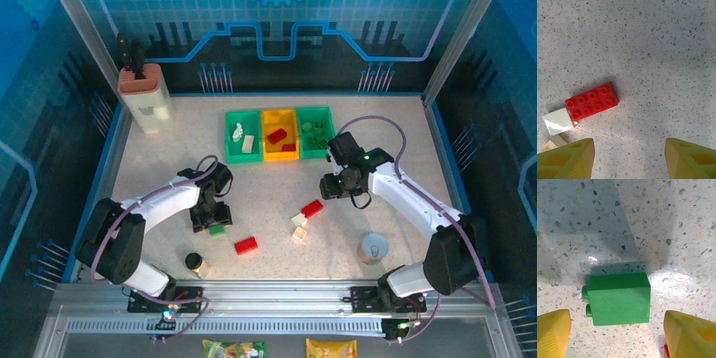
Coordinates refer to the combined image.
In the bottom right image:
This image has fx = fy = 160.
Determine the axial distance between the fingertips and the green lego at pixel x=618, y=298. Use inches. 0.4
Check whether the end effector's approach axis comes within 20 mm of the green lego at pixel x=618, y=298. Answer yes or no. yes
